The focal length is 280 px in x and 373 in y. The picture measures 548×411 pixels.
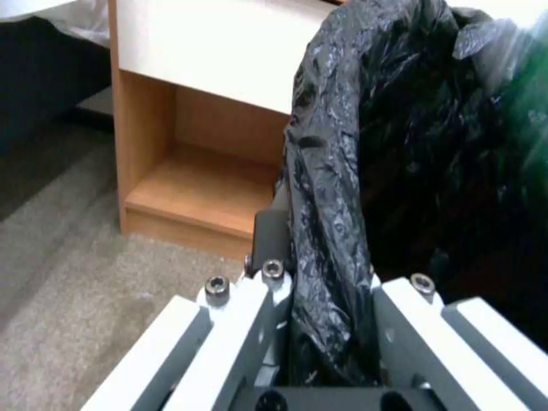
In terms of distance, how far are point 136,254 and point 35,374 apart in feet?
0.75

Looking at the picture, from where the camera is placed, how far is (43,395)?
0.38 metres

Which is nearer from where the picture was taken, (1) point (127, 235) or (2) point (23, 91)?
(2) point (23, 91)

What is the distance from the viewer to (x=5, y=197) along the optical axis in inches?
24.71

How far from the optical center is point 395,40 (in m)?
0.14

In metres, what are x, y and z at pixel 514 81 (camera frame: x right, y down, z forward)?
(0.140, -0.054, 0.160)

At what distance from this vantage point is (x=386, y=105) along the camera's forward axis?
16.4 centimetres

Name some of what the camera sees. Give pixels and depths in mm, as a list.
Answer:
- bag (342, 170): 102 mm

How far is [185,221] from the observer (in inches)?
24.12

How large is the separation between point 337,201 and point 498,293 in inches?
6.62

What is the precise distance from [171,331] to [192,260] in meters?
0.57

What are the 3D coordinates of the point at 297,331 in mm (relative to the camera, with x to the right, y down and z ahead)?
(8, 31, 90)

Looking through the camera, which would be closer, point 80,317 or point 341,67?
point 341,67

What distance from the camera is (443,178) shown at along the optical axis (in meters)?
0.19

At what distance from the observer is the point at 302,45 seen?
0.46 m

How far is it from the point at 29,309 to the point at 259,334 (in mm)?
564

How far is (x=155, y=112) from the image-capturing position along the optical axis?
0.68m

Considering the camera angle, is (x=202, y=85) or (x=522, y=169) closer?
(x=522, y=169)
